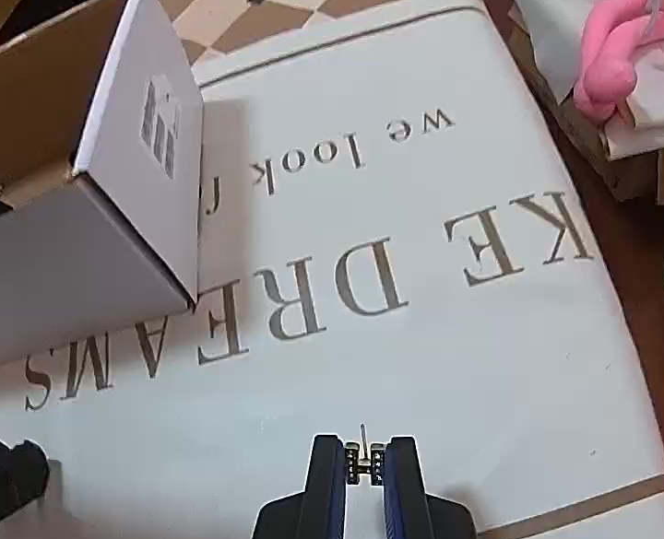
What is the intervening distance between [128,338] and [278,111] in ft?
0.385

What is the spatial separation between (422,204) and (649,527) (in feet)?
0.424

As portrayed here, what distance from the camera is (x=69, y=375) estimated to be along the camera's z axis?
19.7 cm

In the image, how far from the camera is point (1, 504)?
14.1 cm

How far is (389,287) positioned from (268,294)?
4.1 cm

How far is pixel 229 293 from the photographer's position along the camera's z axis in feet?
0.648

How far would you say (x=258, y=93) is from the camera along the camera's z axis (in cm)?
25.7

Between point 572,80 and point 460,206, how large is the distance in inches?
21.28

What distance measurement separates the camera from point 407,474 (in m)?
0.098

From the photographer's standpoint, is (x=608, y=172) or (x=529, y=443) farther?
(x=608, y=172)

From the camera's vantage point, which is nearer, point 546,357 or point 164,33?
point 546,357

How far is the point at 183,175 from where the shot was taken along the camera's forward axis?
0.698 feet

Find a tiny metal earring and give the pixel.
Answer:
[363, 462]

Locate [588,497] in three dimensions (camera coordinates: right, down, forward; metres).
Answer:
(0.068, 0.060, 0.132)

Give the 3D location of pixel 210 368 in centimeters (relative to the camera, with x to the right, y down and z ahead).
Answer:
(-4.0, 3.2, 18.4)

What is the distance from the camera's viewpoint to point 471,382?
0.158 m

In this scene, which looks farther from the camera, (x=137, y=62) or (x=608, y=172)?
(x=608, y=172)

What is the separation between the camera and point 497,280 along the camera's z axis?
0.570ft
